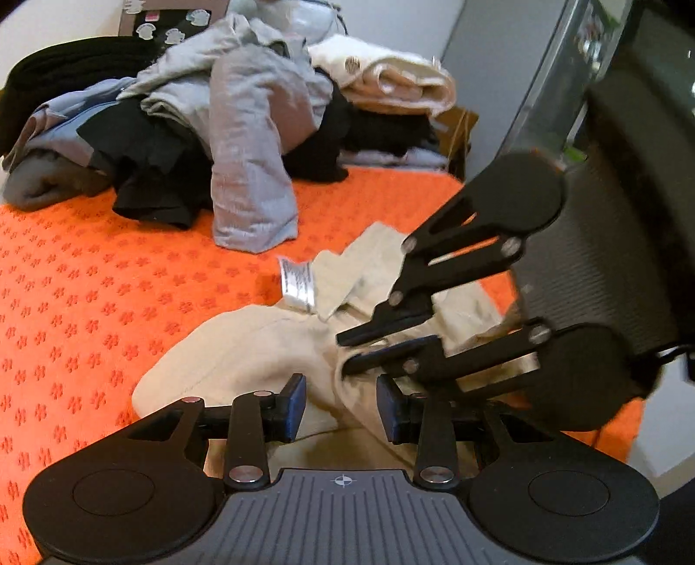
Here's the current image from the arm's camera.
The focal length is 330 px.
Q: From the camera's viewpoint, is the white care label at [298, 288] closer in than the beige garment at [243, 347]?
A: no
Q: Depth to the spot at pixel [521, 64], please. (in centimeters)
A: Maybe 85.4 centimeters.
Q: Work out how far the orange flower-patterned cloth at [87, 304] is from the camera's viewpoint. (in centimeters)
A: 18.0 centimeters or so.
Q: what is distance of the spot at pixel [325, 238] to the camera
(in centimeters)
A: Around 31.3 centimeters.
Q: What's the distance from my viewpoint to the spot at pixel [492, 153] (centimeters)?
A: The spot at pixel [492, 153] sits about 110.9 centimeters away.
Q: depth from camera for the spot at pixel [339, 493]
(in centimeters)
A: Approximately 5.4 centimeters.
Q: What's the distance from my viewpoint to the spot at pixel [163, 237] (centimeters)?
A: 24.9 centimeters from the camera.
